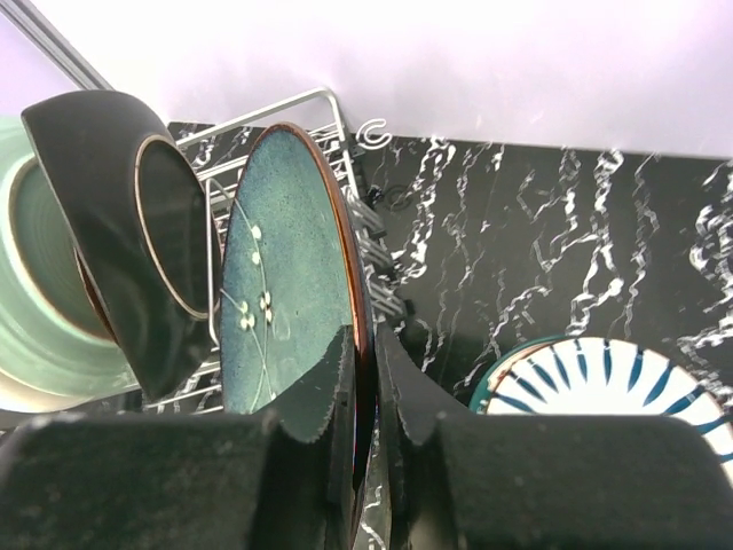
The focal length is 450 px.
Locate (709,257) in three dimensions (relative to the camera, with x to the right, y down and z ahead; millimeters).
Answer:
(355, -24, 465)

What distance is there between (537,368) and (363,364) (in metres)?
0.360

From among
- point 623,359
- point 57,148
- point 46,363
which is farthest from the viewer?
point 623,359

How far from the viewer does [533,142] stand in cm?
58.1

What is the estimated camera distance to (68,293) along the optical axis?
26.7 cm

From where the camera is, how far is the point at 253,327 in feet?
0.905

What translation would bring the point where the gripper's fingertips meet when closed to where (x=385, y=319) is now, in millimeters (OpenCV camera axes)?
(16, 19, 294)

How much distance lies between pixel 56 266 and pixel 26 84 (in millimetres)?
585

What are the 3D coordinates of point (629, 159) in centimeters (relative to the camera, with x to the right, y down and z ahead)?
(31.2, -14.5, 53.7)

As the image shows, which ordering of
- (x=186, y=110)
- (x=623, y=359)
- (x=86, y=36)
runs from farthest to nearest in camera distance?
(x=186, y=110), (x=86, y=36), (x=623, y=359)

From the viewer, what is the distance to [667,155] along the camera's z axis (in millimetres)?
527

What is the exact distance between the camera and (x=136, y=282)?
242mm

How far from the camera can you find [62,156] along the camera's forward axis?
0.707 ft

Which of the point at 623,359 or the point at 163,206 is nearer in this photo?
the point at 163,206

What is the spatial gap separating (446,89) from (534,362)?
33.8 centimetres

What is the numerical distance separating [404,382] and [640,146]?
0.568m

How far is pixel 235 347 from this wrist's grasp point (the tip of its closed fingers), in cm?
16.9

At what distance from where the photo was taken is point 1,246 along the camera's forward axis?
24.1 cm

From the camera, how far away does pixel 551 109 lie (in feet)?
1.717

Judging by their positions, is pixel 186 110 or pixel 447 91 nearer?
pixel 447 91

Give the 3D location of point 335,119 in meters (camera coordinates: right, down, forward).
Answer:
(-0.052, -0.231, 0.645)

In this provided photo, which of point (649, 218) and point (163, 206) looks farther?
point (649, 218)

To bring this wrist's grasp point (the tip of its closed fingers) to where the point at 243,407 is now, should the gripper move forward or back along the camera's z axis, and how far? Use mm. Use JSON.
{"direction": "forward", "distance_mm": 129}

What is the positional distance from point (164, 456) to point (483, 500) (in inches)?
0.90

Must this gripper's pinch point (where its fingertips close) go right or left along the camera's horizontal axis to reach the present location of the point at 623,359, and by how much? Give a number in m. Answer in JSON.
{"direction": "right", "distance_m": 0.238}

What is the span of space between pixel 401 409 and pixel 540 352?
15.65 inches

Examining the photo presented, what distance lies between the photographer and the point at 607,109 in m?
0.500
